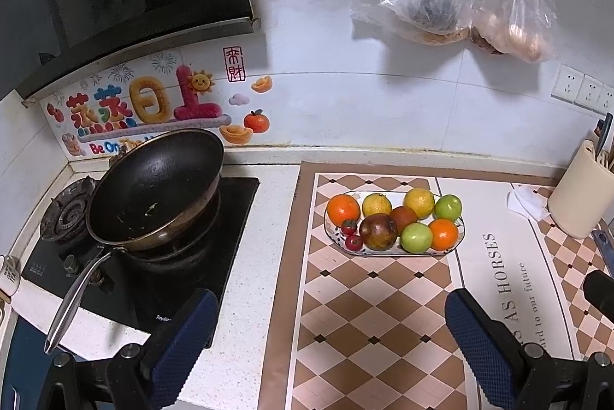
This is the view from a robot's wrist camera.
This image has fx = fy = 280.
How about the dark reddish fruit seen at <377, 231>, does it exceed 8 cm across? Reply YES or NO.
NO

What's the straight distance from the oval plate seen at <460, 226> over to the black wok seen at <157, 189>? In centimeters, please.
Around 65.1 cm

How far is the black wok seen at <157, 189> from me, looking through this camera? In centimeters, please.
Around 54.9 cm

